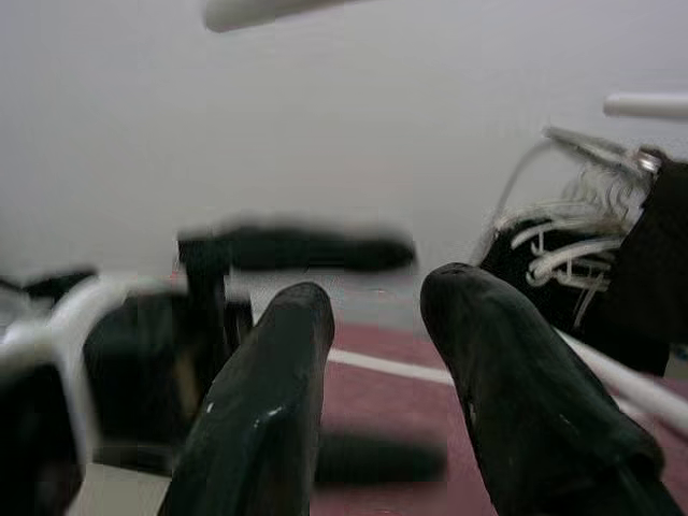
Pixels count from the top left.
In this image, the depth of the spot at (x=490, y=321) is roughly 3 inches.
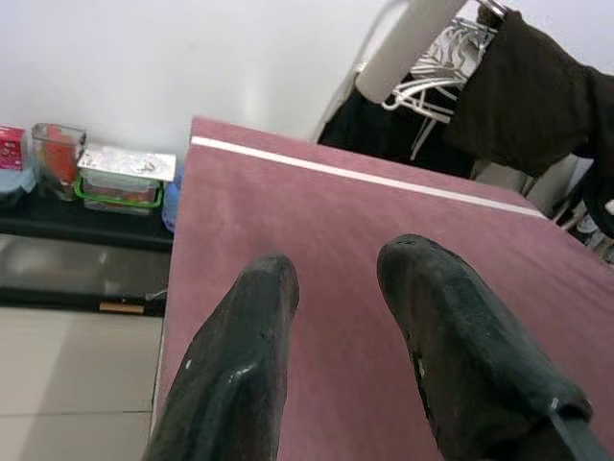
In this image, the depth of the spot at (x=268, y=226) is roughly 17 inches.
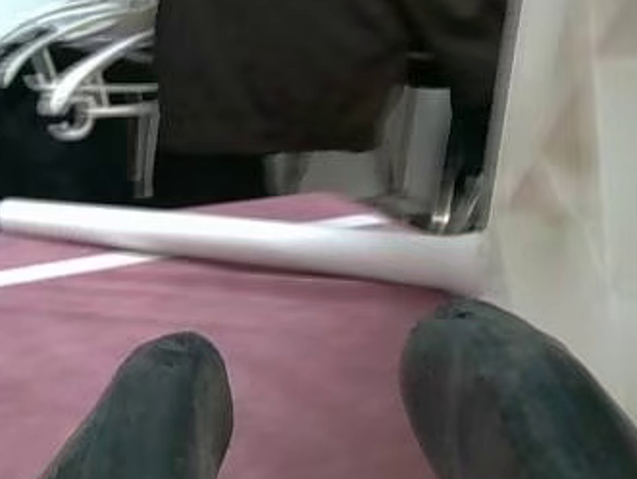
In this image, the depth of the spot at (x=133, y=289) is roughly 23 inches.
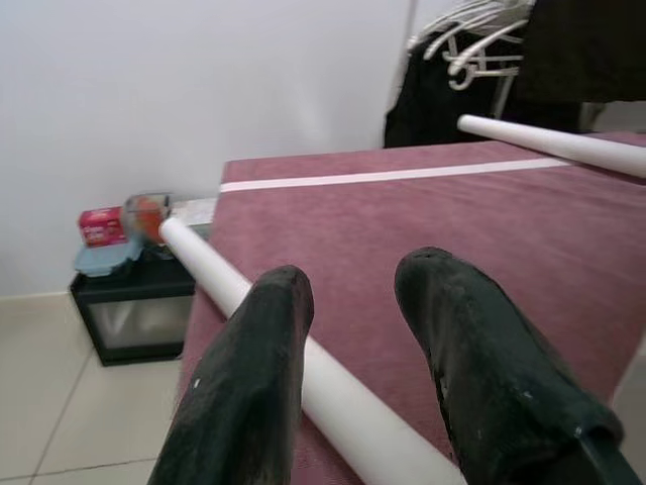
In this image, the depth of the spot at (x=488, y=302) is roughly 3 inches.
